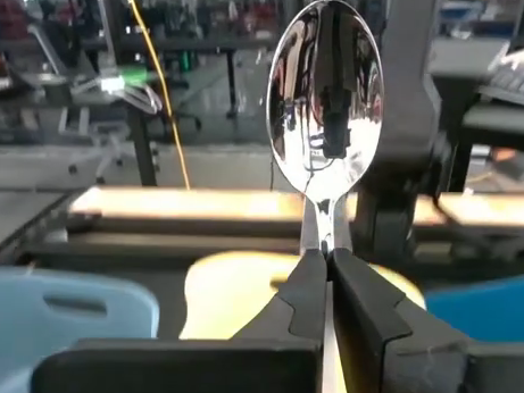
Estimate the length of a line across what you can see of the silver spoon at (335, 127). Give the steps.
True size ≈ 3.3 cm
Endpoints: (268, 127), (381, 127)
Apparent size = 381 - 268 = 113 px
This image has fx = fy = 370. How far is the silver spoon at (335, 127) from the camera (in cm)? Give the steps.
Depth = focal length * true size / apparent size = 370 * 3.3 / 113 = 10.8 cm
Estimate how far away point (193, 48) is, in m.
2.994
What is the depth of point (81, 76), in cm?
182.7
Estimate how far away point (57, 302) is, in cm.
23.9
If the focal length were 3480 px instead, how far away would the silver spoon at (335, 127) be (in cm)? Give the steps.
Depth = focal length * true size / apparent size = 3480 * 3.3 / 113 = 101.6 cm
